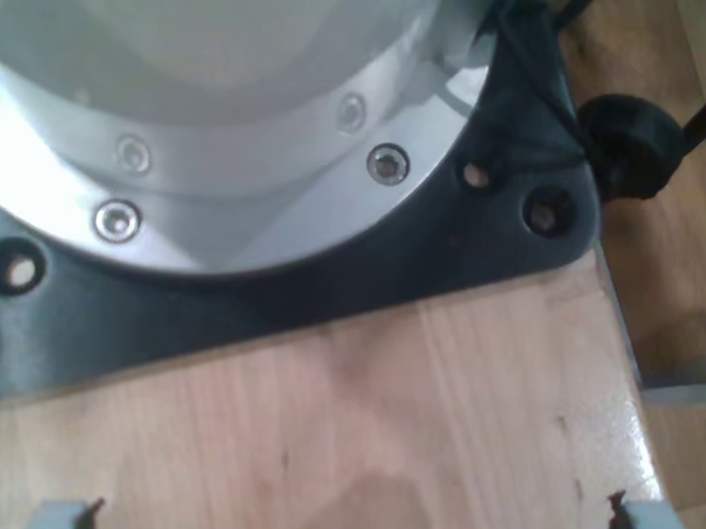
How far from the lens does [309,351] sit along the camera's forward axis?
185 millimetres

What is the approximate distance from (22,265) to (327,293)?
0.06m

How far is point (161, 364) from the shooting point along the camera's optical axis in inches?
7.15

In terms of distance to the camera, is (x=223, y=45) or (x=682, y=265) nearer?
(x=223, y=45)

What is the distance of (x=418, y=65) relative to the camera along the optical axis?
178 mm

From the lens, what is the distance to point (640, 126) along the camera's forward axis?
18.9 centimetres

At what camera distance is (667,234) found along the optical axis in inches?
38.59

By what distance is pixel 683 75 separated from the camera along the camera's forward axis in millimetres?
1024

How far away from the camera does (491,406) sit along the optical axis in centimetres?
18.7

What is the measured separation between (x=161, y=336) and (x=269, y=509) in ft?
0.14

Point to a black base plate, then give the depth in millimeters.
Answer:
(274, 314), 181 millimeters

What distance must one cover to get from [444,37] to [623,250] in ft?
2.79

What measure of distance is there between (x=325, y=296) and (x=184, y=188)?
0.04 meters

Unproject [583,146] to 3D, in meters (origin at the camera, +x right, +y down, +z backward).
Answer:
(0.049, -0.025, -0.186)

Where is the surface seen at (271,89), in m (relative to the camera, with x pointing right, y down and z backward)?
(-0.012, -0.025, -0.129)

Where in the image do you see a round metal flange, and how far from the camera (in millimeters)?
[203,108], 129 millimeters

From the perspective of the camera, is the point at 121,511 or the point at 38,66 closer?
the point at 38,66

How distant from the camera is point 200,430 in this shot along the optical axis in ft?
0.59

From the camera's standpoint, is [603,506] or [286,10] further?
[603,506]
